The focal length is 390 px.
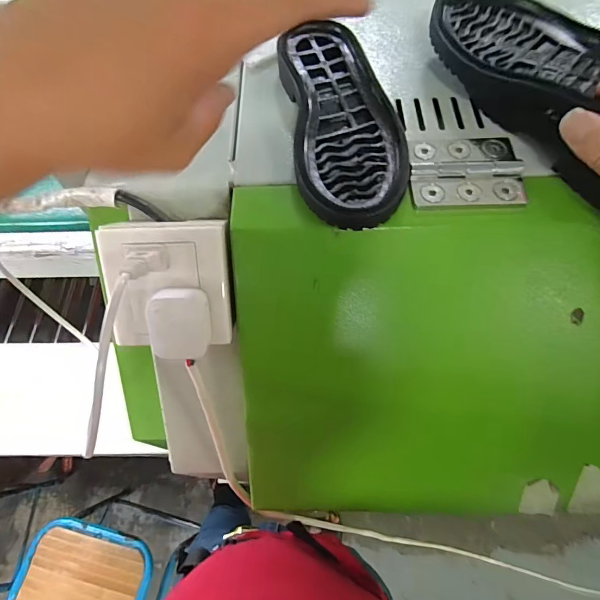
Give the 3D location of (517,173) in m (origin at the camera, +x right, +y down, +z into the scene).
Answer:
(0.154, -0.090, 0.278)

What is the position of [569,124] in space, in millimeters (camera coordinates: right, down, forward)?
(173, -114, 254)

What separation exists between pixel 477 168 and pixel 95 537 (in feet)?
3.767

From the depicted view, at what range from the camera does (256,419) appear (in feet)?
1.201

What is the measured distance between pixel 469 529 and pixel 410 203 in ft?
4.750

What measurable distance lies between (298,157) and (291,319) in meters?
0.157

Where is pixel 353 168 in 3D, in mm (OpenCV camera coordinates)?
(39, -97, 283)

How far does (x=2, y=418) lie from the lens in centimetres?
109.1

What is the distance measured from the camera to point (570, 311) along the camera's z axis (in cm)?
28.7

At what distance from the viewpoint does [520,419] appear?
1.032 ft

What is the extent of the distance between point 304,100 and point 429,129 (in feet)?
0.329

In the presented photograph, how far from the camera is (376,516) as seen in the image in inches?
53.66

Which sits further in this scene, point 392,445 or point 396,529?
point 396,529

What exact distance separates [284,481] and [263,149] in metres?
0.290

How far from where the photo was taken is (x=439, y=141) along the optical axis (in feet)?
0.971

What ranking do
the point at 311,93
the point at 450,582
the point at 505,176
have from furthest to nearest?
1. the point at 450,582
2. the point at 311,93
3. the point at 505,176

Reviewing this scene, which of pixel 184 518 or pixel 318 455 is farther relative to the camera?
pixel 184 518

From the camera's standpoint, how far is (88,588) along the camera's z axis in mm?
897

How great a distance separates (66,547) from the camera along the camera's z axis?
3.080 ft

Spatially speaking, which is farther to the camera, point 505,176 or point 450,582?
point 450,582

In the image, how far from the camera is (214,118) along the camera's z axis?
0.210 meters

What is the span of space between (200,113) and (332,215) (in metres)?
0.105

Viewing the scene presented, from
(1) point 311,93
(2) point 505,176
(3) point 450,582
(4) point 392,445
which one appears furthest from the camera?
(3) point 450,582
